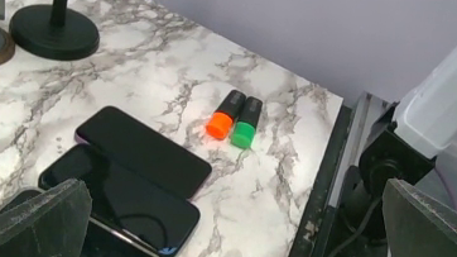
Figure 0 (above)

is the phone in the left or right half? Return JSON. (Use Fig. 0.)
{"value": "left"}

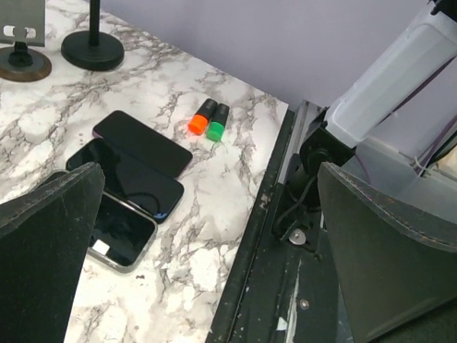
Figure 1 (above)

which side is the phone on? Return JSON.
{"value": "left"}

